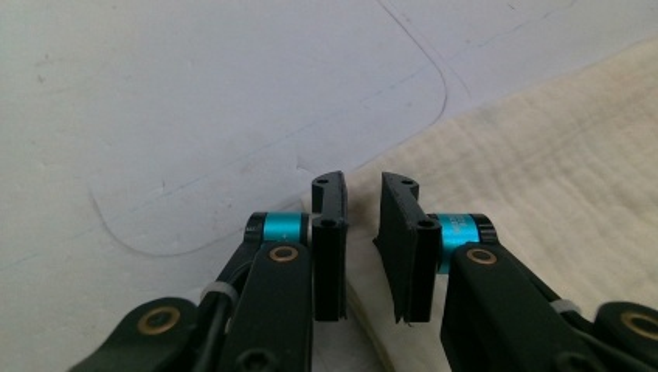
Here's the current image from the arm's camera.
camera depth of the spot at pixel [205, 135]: 0.126 meters
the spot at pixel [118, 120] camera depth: 0.126 meters
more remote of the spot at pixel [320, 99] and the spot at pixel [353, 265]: The spot at pixel [320, 99]
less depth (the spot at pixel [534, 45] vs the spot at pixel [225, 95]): The spot at pixel [225, 95]
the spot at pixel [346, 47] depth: 0.150 meters
